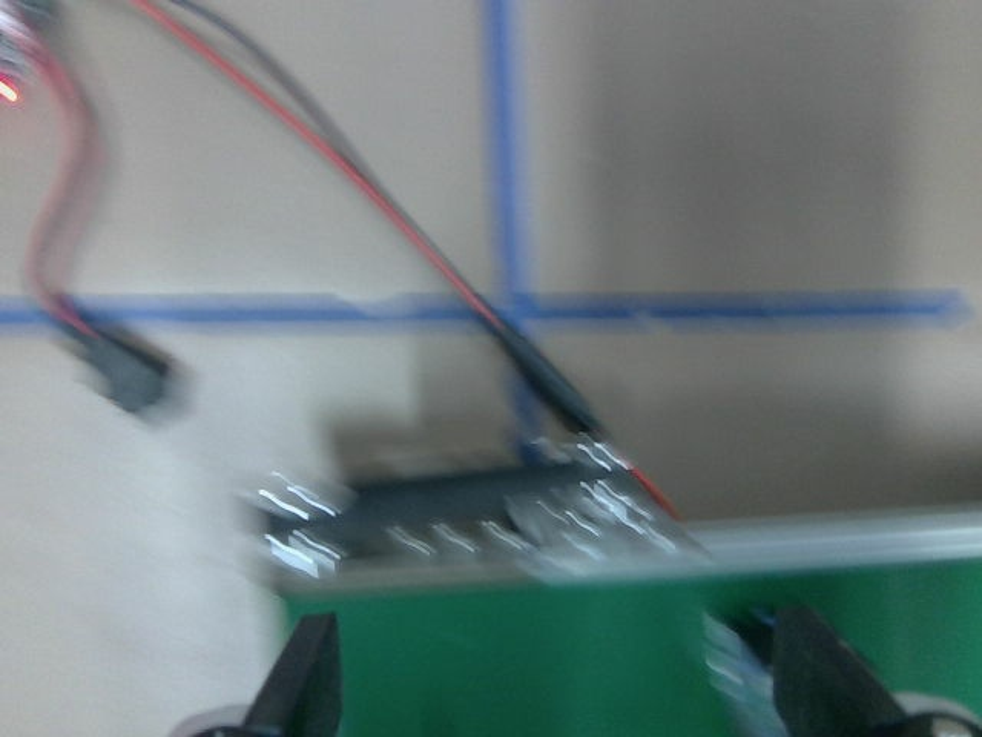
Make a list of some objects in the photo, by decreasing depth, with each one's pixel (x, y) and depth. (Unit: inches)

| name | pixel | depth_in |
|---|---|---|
| blue tape | [896, 307] | 11.5 |
| blue tape | [525, 406] | 11.1 |
| black cable connector | [550, 384] | 10.9 |
| blue tape | [507, 145] | 10.6 |
| black cable connector | [134, 373] | 10.0 |

